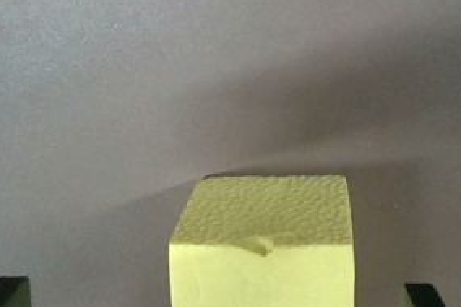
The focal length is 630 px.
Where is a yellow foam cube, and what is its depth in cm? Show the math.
Pixel: (260, 247)
Opposite edges: (172, 296), (353, 296)
Apparent size = 353 - 172 = 181 px
Actual size ≈ 5.8 cm
Depth = focal length * actual size / apparent size = 630 * 5.8 / 181 = 20.2 cm
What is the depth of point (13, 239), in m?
0.27
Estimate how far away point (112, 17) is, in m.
0.24
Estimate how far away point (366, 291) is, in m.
0.26
